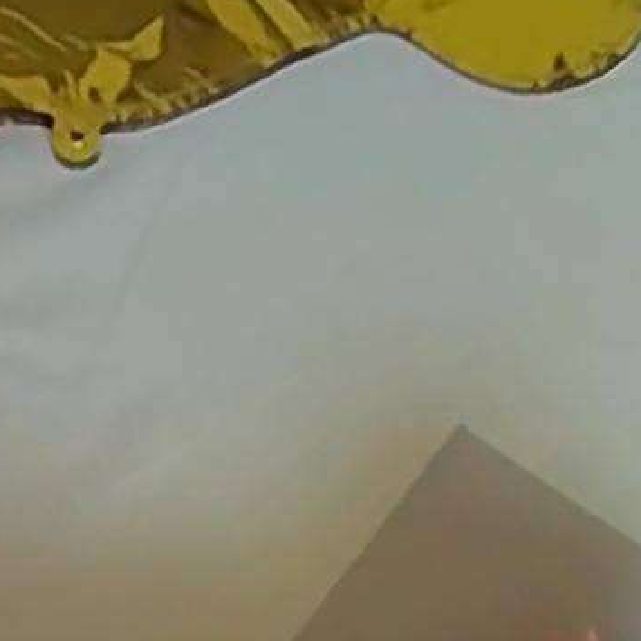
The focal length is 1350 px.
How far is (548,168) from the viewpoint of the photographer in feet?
1.477

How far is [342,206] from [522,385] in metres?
0.083

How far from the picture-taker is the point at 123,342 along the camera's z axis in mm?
403

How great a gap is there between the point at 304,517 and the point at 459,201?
12.1 cm

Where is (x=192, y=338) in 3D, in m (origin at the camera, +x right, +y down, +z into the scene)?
(-0.038, 0.005, 0.404)

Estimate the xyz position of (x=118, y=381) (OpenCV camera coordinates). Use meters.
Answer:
(-0.059, 0.018, 0.394)

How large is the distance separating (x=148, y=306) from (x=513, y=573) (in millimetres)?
134

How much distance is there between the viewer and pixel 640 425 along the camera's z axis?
0.406 meters

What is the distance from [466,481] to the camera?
0.393 metres

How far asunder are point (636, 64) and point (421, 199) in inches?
4.10

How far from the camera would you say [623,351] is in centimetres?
41.9

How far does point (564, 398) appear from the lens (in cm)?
41.0

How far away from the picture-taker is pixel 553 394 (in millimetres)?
409

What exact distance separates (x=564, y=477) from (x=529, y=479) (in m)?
0.010

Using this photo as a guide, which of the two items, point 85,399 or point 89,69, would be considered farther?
point 89,69

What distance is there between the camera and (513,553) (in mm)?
382

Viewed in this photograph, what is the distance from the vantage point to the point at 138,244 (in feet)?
1.389

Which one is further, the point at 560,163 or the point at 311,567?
the point at 560,163

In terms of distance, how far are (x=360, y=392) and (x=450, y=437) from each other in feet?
0.098

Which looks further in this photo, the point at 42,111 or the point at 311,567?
the point at 42,111

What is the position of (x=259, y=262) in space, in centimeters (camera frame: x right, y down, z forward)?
(-1.9, -1.8, 42.1)
